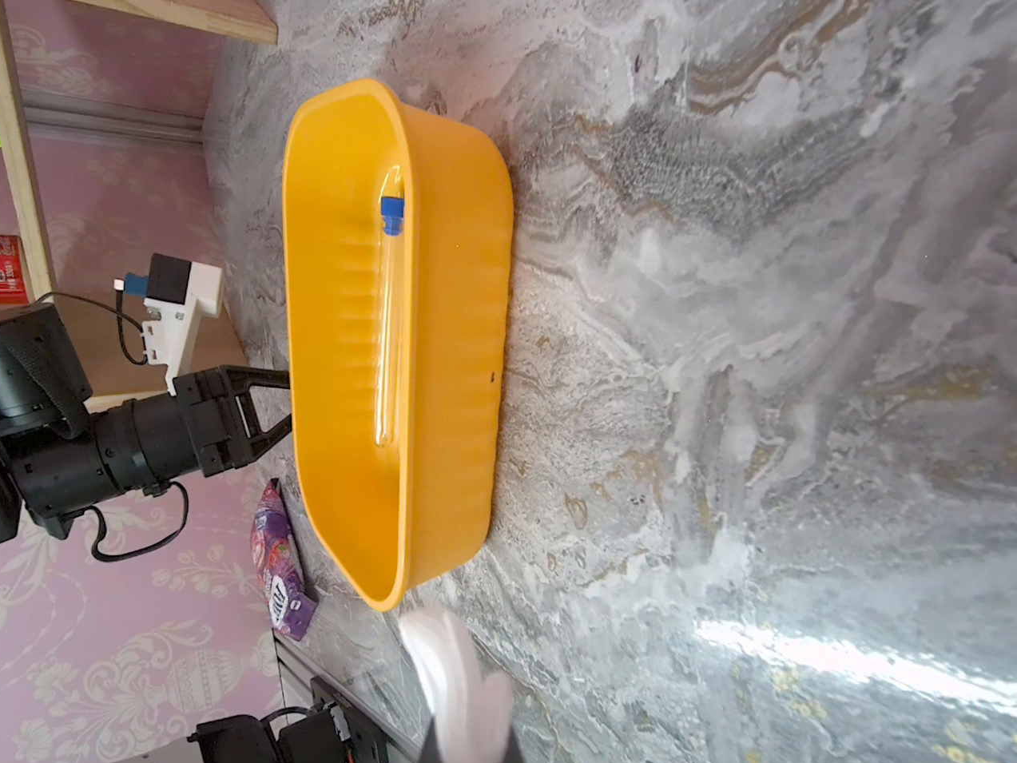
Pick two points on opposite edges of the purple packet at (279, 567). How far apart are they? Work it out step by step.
Actual size ≈ 17.3 cm
Edges: (260, 498), (300, 639)
Size in the image = sqrt((300 - 260)^2 + (639 - 498)^2) = 147 px
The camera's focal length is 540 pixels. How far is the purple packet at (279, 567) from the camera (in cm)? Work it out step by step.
Distance from the camera = focal length * actual size / size in the image = 540 * 17.3 / 147 = 63.6 cm
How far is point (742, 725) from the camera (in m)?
0.194
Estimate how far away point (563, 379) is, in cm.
24.5
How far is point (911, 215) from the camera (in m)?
0.136
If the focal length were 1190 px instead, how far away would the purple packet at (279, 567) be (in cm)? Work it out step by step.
Distance from the camera = focal length * actual size / size in the image = 1190 * 17.3 / 147 = 140.0 cm
